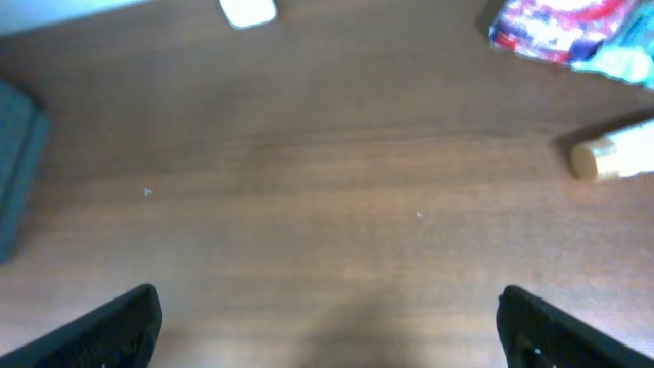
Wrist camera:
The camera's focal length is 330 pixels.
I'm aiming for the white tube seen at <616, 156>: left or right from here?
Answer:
right
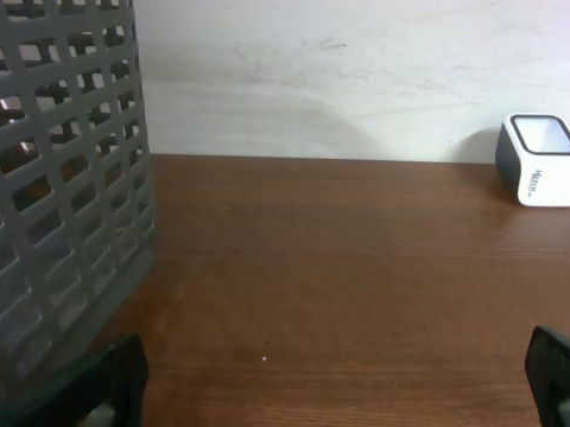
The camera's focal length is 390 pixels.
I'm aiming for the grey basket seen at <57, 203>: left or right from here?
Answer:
left
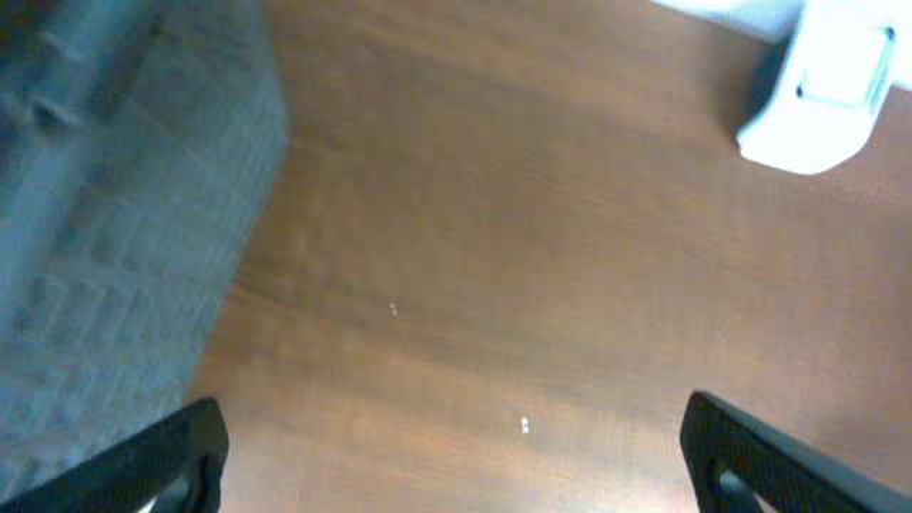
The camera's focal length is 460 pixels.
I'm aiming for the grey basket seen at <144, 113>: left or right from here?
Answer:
left
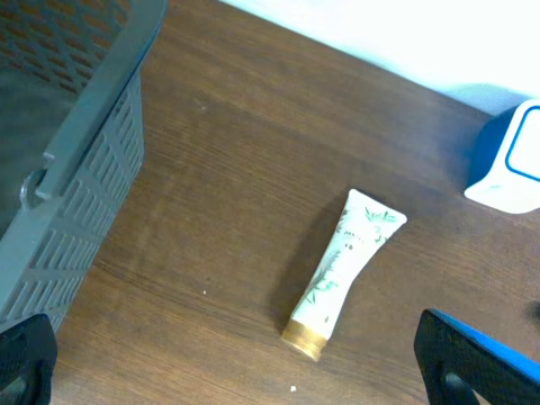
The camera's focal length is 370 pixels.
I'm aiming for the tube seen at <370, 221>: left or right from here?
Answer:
right
